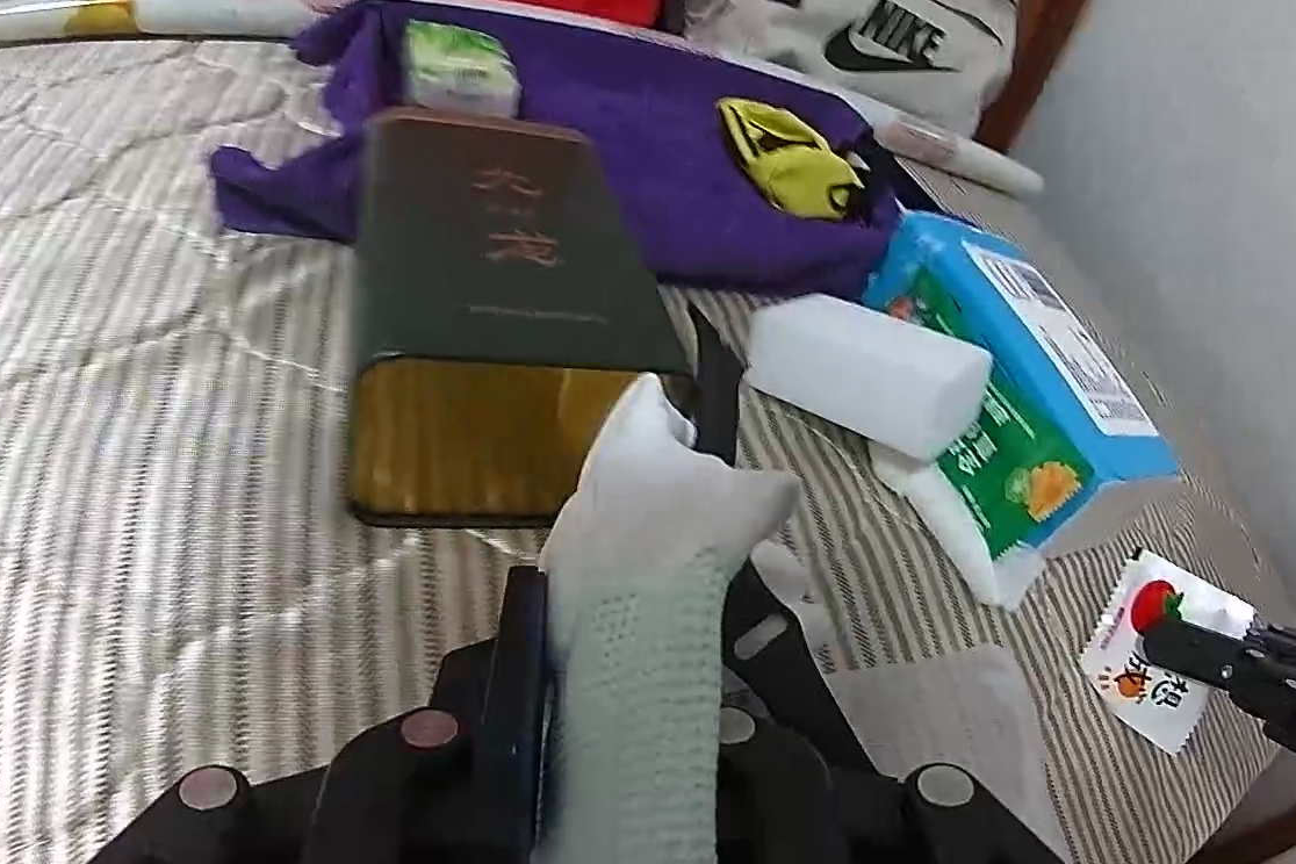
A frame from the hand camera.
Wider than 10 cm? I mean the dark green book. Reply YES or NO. NO.
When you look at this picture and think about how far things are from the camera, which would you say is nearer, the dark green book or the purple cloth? The dark green book.
